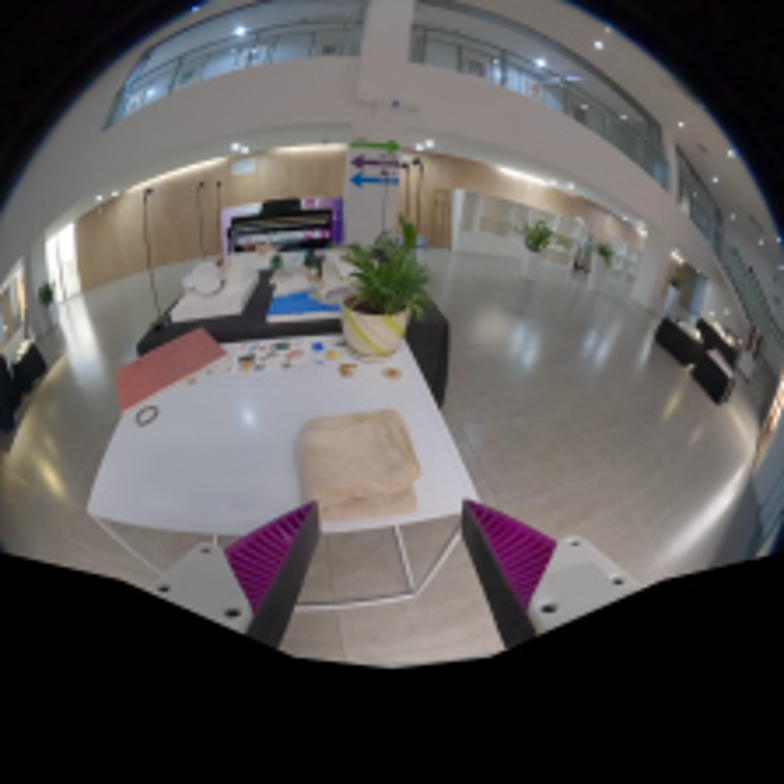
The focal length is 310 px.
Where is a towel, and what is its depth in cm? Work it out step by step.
Location: (358, 467)
Opposite edges: (303, 473), (415, 459)
Apparent span = sqrt((415 - 303)^2 + (473 - 459)^2) = 113 px
Actual span ≈ 18.9 cm
Depth = focal length * actual span / apparent span = 310 * 18.9 / 113 = 51.8 cm
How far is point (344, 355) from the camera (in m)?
0.833
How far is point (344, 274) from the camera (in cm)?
118.6
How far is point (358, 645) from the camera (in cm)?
81.9
